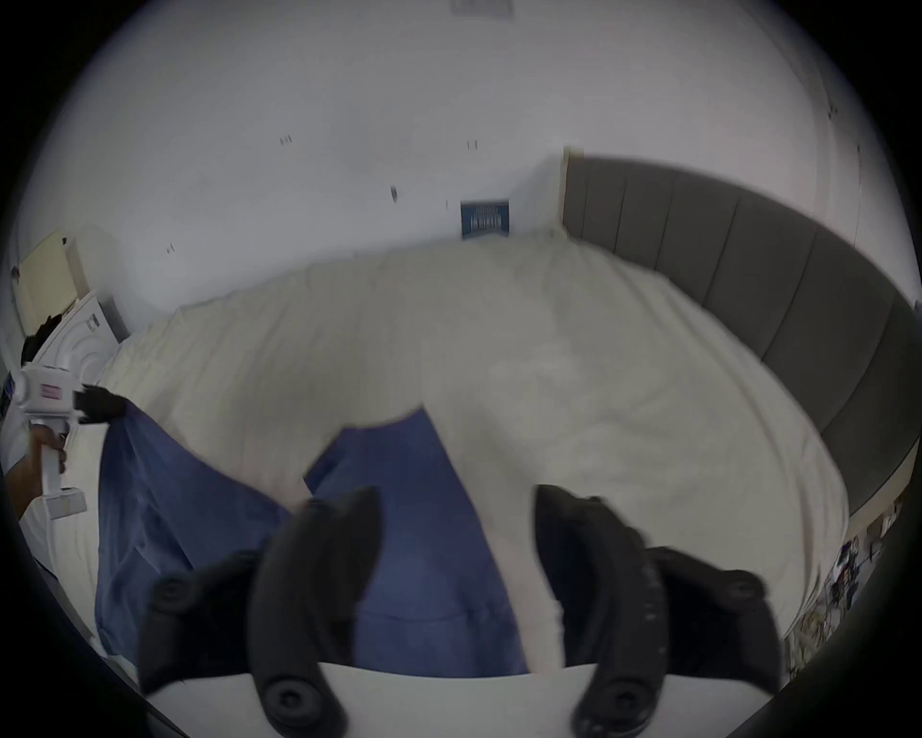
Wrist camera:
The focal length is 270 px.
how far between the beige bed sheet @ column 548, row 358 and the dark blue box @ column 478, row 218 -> Approx. 751 millimetres
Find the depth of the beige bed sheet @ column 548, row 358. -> Approx. 340 millimetres
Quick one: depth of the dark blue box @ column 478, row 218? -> Approx. 877 millimetres
